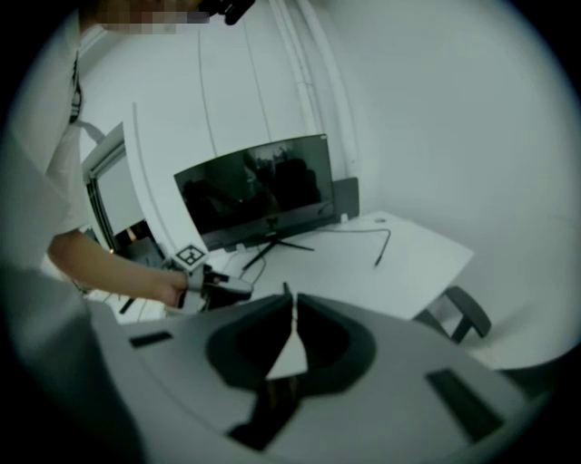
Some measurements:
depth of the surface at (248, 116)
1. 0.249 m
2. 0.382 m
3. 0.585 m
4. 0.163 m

3. 0.585 m

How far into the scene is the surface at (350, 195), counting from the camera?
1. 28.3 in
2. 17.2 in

1. 28.3 in

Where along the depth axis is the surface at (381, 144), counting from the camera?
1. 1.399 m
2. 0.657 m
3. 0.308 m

2. 0.657 m

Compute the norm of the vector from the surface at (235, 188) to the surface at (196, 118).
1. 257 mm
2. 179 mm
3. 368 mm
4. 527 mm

4. 527 mm

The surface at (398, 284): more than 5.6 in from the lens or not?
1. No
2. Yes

2. Yes

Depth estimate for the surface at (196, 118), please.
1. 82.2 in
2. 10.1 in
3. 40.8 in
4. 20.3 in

4. 20.3 in

